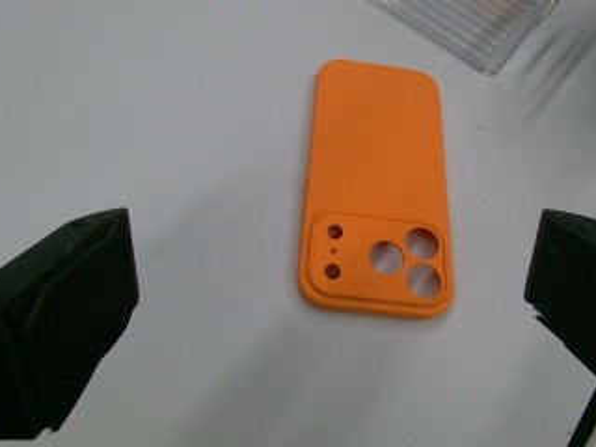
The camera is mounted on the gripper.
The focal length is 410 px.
I'm curious how wide the orange case seen at [375, 185] is. Answer: 0.075m
So how far away from us is the orange case seen at [375, 185] in this picture? Answer: 0.214m
